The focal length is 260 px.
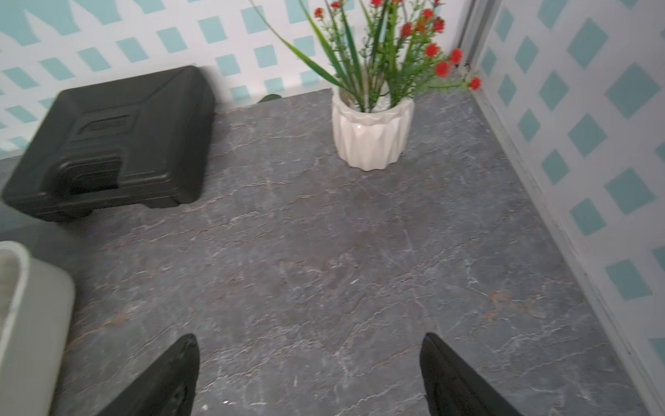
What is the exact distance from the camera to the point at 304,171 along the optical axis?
0.34 metres

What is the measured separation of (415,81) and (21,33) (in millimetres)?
503

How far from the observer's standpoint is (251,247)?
0.973 ft

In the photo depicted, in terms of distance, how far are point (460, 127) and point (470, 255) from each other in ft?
0.52

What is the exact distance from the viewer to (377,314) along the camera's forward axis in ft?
0.84

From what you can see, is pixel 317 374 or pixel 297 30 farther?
pixel 297 30

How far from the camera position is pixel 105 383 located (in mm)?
244

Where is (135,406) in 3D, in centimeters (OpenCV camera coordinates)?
(-4.9, 4.6, 6.1)

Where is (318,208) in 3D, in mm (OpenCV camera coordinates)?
(-18, 1, 311)

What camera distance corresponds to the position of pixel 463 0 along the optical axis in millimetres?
377

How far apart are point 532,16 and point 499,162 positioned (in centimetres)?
15.5

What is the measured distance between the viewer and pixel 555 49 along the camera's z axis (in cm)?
29.4

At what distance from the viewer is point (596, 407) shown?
8.59 inches

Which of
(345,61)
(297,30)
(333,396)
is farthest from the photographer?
(297,30)

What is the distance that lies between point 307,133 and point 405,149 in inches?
5.18

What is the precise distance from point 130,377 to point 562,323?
15.98 inches

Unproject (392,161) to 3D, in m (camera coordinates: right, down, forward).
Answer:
(0.071, -0.053, 0.327)

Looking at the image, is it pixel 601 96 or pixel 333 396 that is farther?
pixel 601 96

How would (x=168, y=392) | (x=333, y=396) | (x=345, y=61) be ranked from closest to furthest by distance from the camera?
(x=168, y=392) → (x=333, y=396) → (x=345, y=61)

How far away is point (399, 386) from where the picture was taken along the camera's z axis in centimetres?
23.0

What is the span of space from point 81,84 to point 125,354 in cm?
38.6

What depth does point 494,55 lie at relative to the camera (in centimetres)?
38.9

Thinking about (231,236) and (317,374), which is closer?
(317,374)
